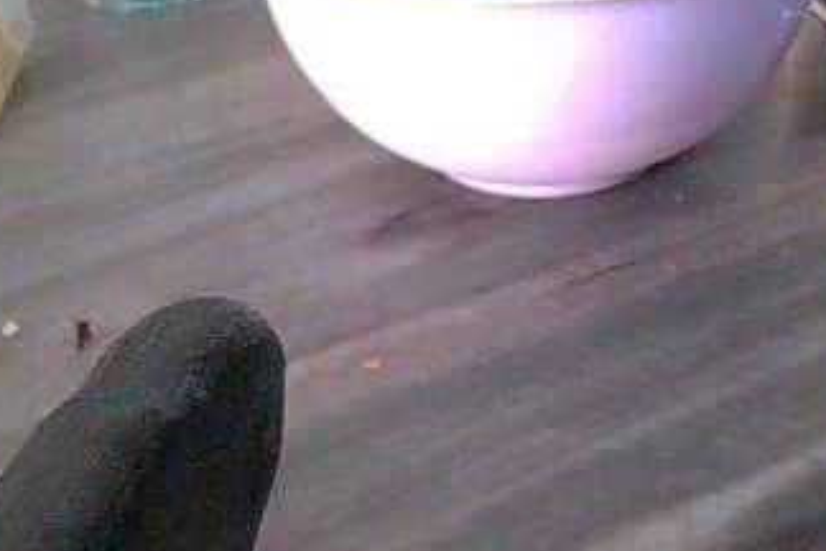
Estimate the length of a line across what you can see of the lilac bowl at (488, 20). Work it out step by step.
True size ≈ 11.4 cm
Edge pixels: (276, 20), (799, 20)
Size in the image = 799 - 276 = 523 px
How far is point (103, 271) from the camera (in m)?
0.241
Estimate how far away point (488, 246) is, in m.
0.239
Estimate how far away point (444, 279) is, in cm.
22.9
